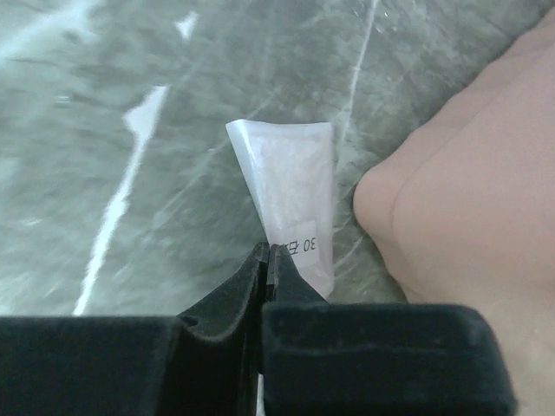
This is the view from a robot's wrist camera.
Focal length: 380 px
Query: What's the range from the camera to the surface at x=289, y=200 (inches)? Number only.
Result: 6.3
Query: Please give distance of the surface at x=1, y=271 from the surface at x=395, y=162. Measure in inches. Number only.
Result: 6.2
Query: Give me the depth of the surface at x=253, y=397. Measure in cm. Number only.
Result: 8.1
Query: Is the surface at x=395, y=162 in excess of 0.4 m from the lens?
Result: No.
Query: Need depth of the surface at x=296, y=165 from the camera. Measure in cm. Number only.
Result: 15.8
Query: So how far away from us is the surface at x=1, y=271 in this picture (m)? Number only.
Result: 0.131
